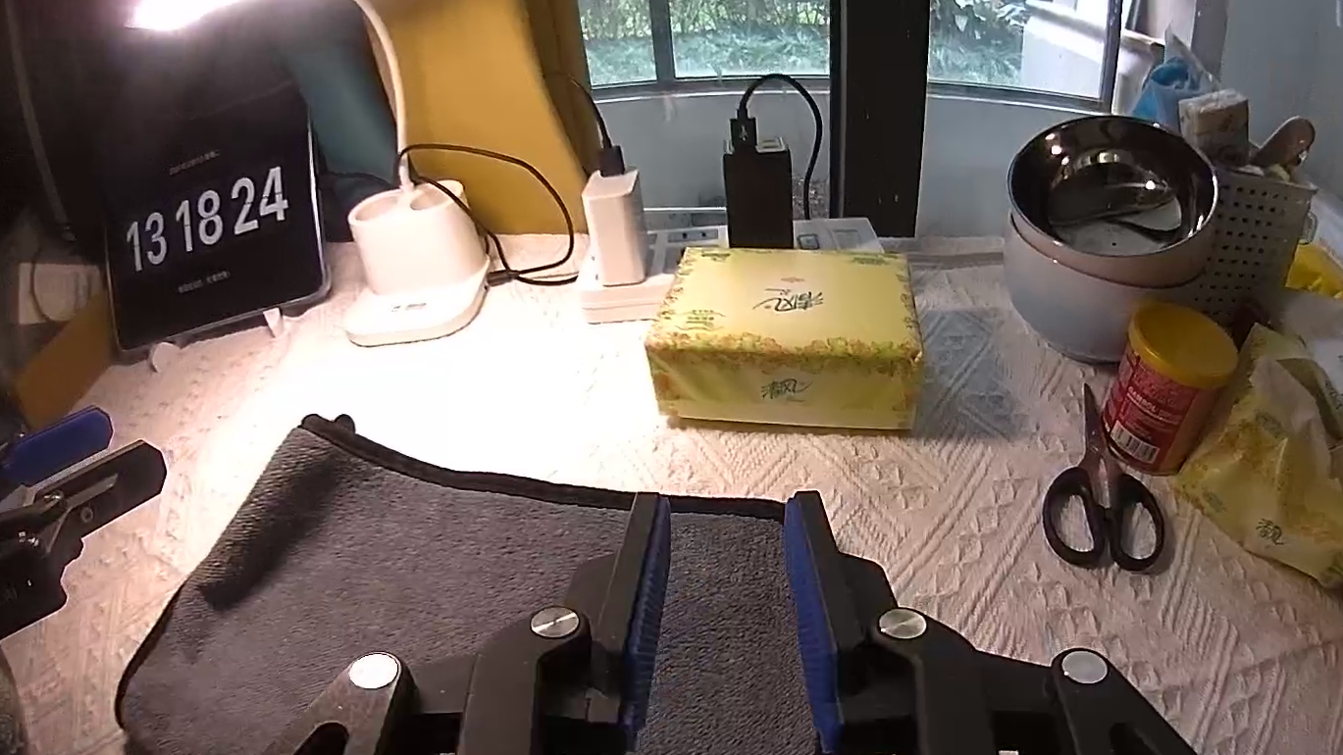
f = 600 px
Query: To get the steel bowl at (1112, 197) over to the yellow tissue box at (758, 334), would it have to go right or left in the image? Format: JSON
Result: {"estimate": "left"}
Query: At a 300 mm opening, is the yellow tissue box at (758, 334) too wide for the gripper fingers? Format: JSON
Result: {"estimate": false}
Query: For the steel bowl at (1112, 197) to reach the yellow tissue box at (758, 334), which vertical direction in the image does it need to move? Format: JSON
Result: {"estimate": "down"}
